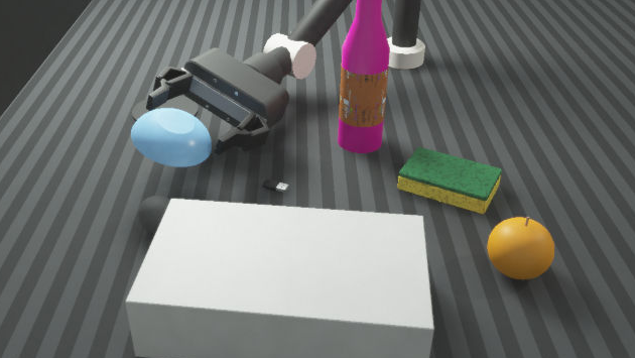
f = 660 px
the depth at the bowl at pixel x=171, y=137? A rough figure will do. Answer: Maybe 73 cm.
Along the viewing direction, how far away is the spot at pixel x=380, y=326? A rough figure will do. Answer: About 54 cm from the camera.
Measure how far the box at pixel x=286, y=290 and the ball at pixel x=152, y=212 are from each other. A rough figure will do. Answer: I get 22 cm.
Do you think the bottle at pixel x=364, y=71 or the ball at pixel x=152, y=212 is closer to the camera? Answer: That's the ball.
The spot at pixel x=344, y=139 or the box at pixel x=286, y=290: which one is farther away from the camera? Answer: The spot at pixel x=344, y=139.
